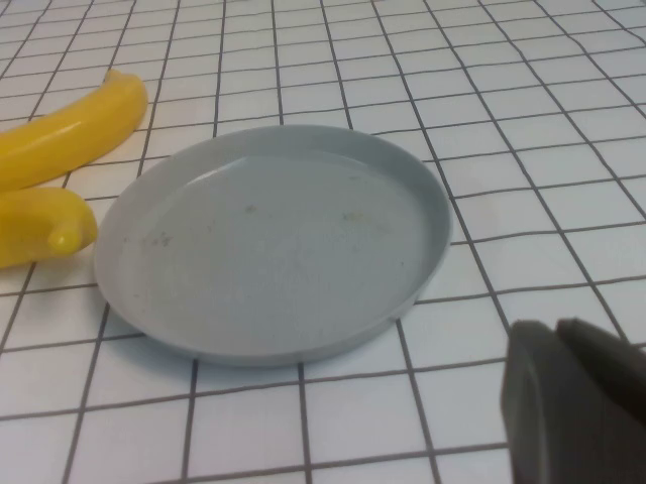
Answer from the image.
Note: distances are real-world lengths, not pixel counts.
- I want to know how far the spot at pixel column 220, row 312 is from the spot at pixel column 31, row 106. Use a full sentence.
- The distance of the spot at pixel column 220, row 312 from the spot at pixel column 31, row 106 is about 11.3 inches.
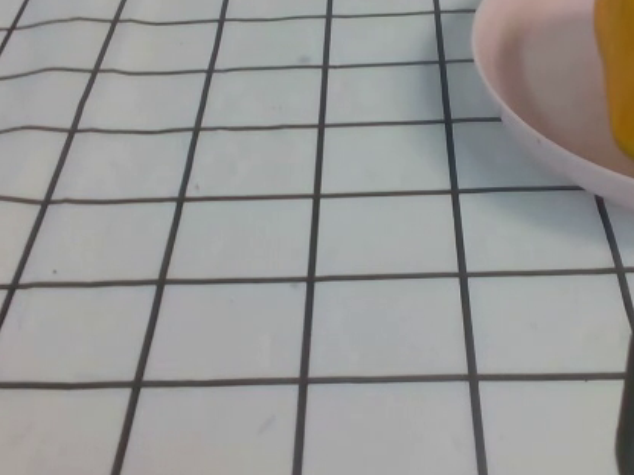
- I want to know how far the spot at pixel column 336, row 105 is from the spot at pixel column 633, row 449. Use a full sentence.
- The distance of the spot at pixel column 336, row 105 from the spot at pixel column 633, row 449 is about 10.7 inches.
